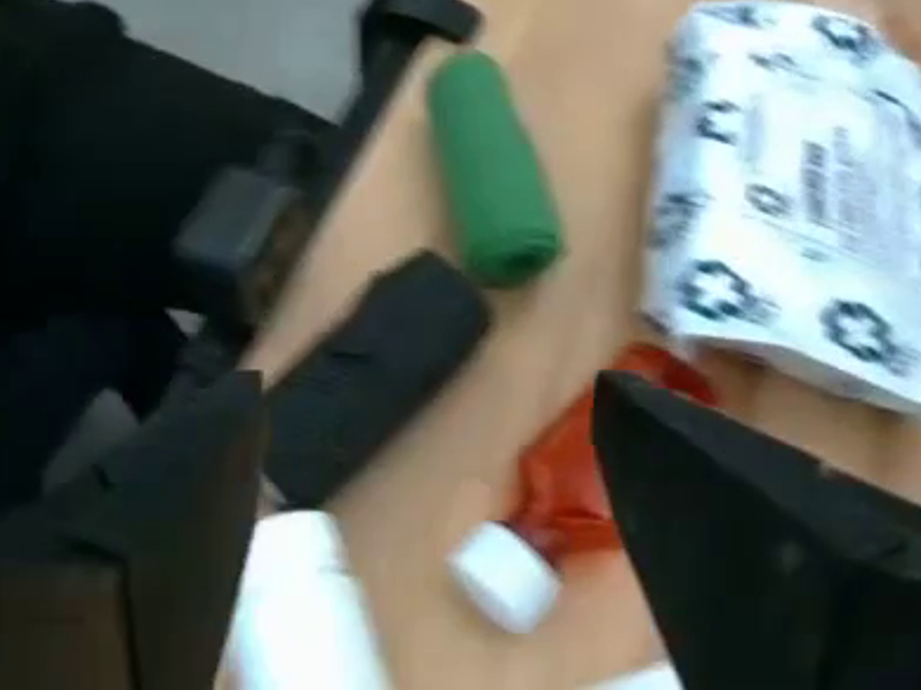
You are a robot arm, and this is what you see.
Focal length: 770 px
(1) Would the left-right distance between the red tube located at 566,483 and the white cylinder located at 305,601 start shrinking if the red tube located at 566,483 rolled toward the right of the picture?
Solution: no
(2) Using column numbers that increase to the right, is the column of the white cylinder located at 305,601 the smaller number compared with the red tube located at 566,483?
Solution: yes
